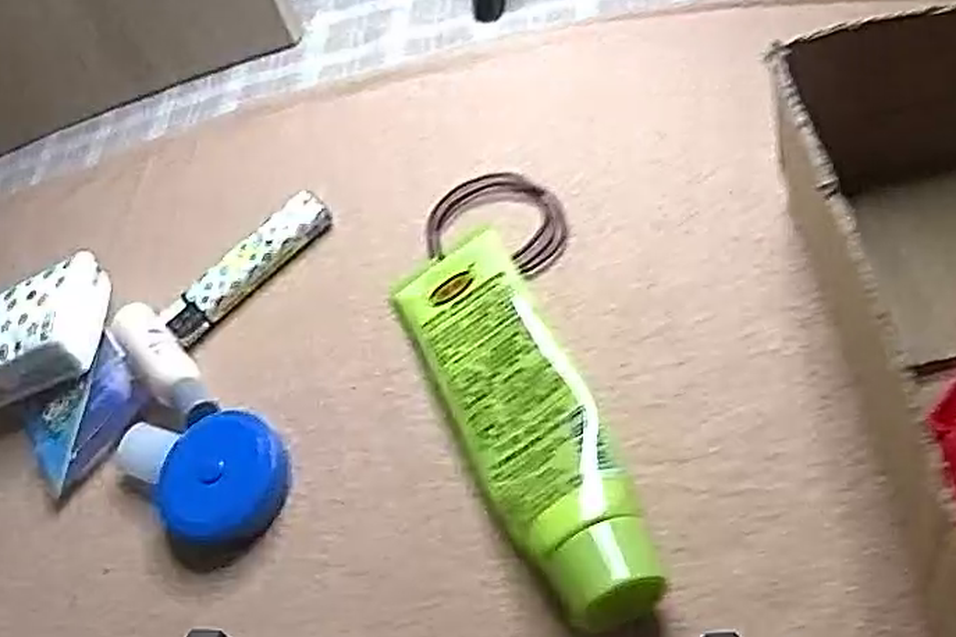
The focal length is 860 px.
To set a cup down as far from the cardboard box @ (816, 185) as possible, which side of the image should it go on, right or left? left
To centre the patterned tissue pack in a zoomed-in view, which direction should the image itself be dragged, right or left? right
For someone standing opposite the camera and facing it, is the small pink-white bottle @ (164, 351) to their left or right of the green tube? right
